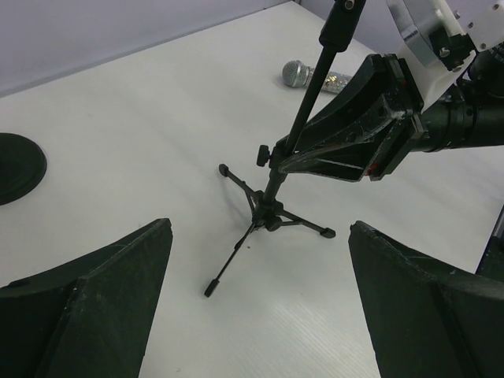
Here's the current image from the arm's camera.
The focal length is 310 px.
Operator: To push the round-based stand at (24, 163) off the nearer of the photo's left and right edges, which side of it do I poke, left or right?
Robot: right
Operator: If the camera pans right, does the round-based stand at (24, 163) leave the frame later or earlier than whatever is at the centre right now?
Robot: earlier
